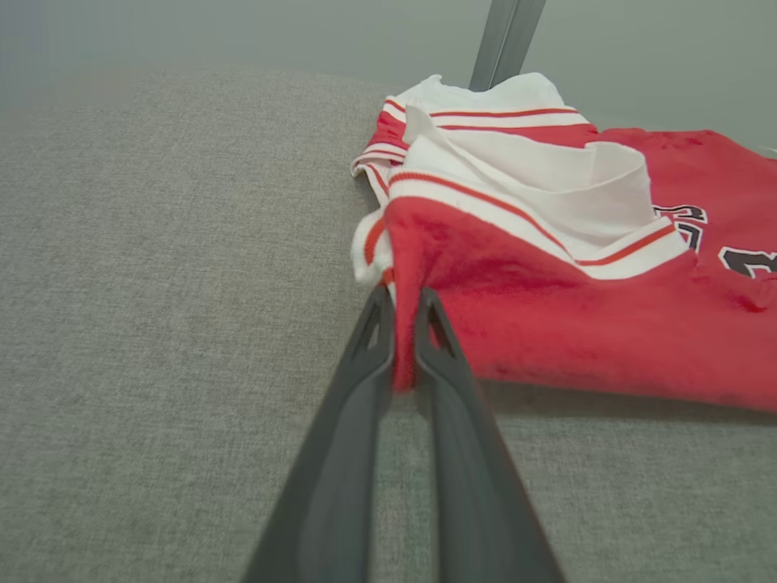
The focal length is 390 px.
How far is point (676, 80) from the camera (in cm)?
61.0
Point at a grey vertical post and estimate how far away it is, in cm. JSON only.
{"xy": [500, 39], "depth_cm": 58.4}
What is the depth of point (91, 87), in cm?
28.4
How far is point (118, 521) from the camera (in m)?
0.119
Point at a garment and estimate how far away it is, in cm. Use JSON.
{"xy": [705, 286], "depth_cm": 18.8}
